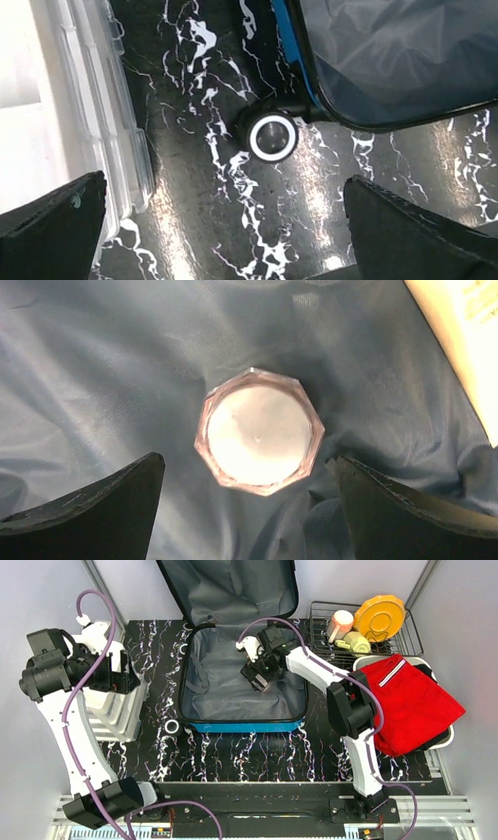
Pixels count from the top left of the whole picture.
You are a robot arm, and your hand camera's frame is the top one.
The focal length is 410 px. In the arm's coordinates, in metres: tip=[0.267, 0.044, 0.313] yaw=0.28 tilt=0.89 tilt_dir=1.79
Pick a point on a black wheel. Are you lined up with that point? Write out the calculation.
Black wheel: pixel (272, 134)
Spot straight below the gripper: (205, 154)
Error right in the image: about 0.063 m
Error up in the image: about 0.021 m
Image right, in the arm's axes = (cos(yaw), sin(yaw)) = (cos(0.28), sin(0.28)) = (0.961, 0.276)
Image up, in the arm's axes = (-sin(yaw), cos(yaw)) = (-0.276, 0.961)
Move = error right * image right + error up * image up = 0.063 * (0.961, 0.276) + 0.021 * (-0.276, 0.961) = (0.055, 0.038) m
Goal = tip + move = (0.267, 0.044) + (0.055, 0.038) = (0.322, 0.082) m
Distance to move = sqrt(0.055^2 + 0.038^2) = 0.067 m
Lined up (within 0.02 m)? 0.067 >= 0.02, so no
